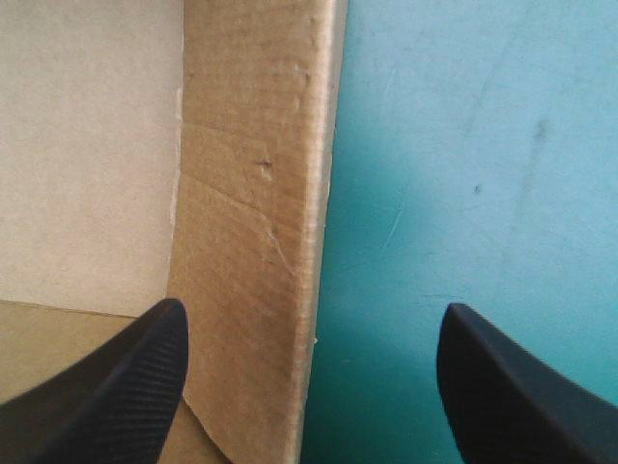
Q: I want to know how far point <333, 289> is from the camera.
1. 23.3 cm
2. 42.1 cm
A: 1
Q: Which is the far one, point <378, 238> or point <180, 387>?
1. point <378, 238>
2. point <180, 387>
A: 1
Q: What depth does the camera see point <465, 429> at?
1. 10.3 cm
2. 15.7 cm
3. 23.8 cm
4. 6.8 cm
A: 1
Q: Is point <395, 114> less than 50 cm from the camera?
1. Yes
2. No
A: 1
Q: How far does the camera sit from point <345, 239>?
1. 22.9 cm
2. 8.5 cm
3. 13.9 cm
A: 1
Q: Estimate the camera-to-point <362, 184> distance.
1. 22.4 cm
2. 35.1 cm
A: 1
